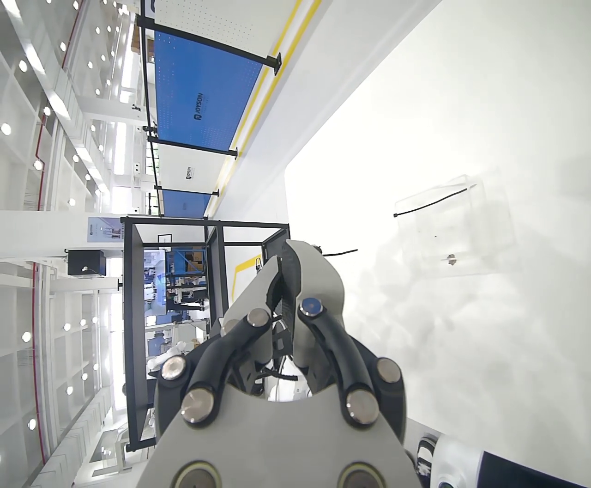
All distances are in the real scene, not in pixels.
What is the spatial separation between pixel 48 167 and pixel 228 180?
2449 mm

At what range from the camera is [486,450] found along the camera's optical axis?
23.7 cm

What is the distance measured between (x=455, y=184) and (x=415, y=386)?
0.304m

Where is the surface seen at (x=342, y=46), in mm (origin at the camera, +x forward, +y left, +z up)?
(1473, -374, 1331)

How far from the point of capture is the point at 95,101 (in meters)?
3.174

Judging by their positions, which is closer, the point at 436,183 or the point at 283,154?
the point at 436,183

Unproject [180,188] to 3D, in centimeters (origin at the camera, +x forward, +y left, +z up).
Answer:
(401.3, 198.2, 88.6)

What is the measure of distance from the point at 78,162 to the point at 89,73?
147.2cm

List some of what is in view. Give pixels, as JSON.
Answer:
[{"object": "tie", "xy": [342, 252]}, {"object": "clear plastic box", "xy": [490, 232]}]

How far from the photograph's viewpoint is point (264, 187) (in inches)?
98.51

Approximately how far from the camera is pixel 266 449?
0.049m

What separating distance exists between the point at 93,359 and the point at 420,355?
546.5cm

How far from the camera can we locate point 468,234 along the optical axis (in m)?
0.269

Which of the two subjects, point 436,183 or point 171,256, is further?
point 171,256

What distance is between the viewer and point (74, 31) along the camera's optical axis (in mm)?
2806

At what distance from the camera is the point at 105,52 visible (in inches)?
140.89

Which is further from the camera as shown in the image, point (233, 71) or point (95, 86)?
point (95, 86)

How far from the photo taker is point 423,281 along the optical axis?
0.321m
